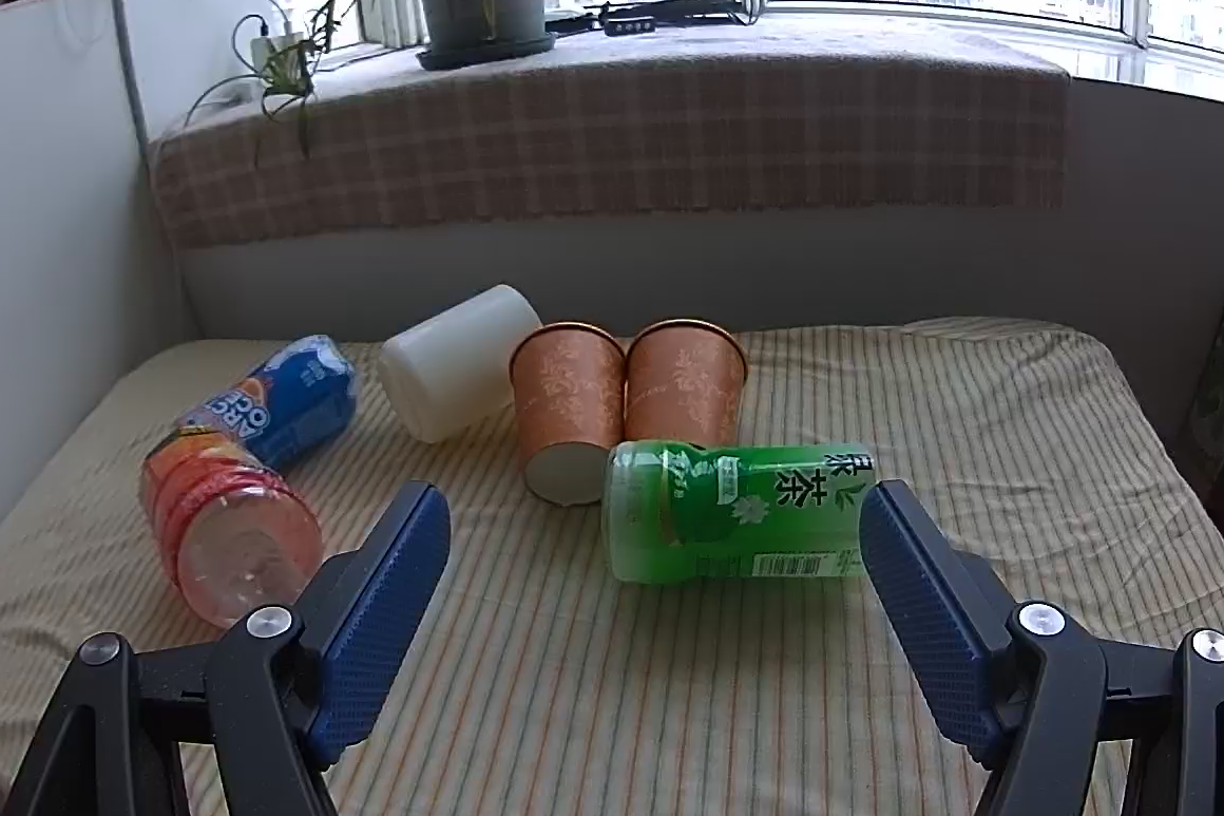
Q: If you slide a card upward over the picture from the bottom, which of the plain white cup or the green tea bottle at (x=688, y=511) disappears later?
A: The plain white cup.
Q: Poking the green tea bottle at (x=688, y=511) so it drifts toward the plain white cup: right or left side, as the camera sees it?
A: Right.
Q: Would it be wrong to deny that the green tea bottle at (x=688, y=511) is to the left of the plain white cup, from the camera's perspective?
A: No.
